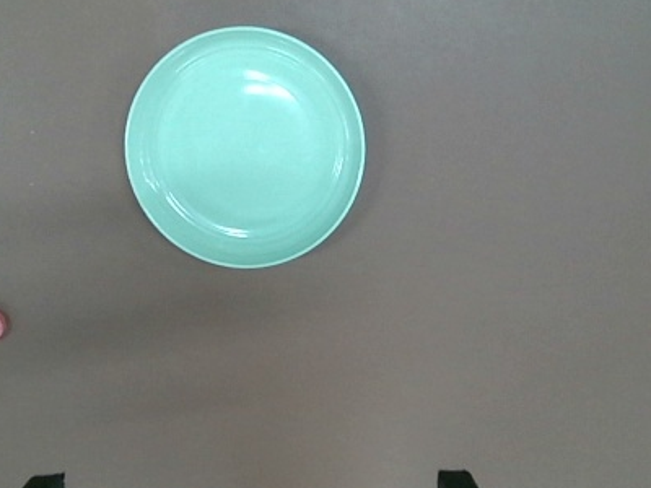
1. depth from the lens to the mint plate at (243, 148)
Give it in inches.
21.2 inches
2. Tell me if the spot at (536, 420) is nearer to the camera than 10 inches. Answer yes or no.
no
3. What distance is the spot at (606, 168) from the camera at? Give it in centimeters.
55.9 centimeters
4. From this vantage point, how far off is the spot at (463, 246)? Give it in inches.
22.5 inches
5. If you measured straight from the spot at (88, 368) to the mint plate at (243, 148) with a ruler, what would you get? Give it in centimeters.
25.7 centimeters
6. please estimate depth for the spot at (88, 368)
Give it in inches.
23.0 inches
